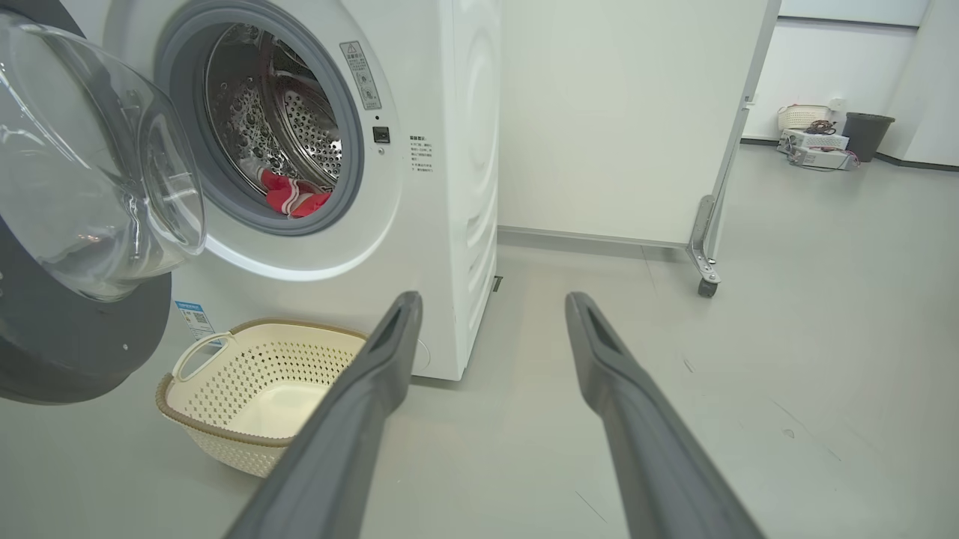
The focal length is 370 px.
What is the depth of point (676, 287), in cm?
107.5
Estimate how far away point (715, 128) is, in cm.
92.8
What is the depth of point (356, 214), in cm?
56.0
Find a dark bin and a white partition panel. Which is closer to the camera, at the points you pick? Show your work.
Dark bin: at (868, 135), depth ≈ 219.4 cm
White partition panel: at (614, 112), depth ≈ 94.9 cm
Depths: 94.9 < 219.4
Closer: white partition panel
